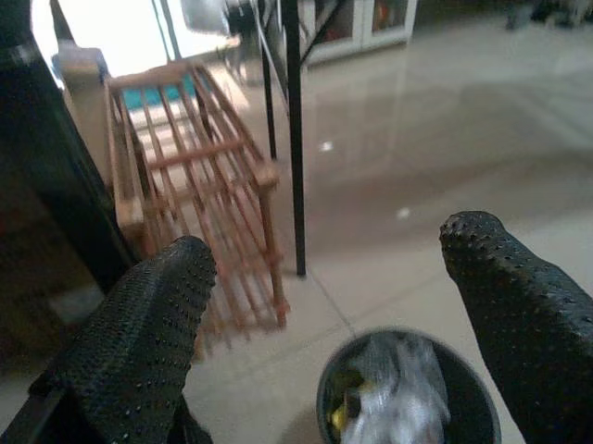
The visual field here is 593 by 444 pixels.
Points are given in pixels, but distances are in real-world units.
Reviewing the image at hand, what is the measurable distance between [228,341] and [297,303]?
0.194 meters

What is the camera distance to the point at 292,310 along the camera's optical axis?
94.5 centimetres

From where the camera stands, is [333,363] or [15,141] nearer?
[15,141]

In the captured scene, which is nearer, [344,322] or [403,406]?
[403,406]

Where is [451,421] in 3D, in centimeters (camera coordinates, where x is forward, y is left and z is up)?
(60.1, -24.5, -32.7)

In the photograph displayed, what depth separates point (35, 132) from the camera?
0.454m

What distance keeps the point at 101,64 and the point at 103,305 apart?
1190mm

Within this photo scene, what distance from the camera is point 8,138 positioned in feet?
1.450

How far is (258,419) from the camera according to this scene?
0.769 m

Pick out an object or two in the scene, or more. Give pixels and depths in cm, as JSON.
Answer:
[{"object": "bin", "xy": [409, 393], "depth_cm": 60.0}]

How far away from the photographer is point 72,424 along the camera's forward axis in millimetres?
54

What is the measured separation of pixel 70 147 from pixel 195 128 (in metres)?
0.297

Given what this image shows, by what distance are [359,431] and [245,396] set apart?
291 mm

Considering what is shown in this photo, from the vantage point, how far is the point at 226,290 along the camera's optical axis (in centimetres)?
98.9

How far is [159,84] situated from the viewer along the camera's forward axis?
2.813 ft

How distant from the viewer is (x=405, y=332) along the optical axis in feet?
2.018

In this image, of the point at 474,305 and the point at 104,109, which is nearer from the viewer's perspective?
the point at 474,305

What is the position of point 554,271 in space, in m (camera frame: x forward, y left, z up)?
(0.070, -0.048, -0.010)
